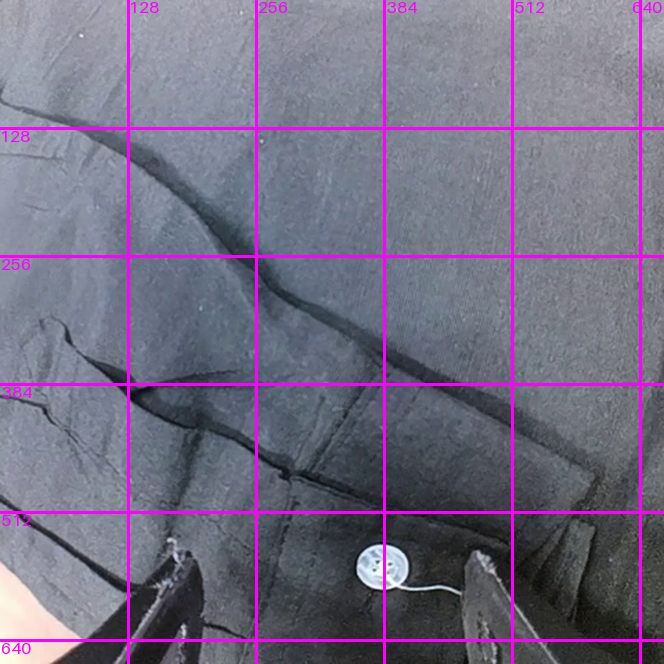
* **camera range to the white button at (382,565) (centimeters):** 9.6
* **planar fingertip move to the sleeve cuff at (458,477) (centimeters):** right by 2.7, up by 2.0
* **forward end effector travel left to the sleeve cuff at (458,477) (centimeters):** 1.2
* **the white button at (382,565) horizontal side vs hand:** right
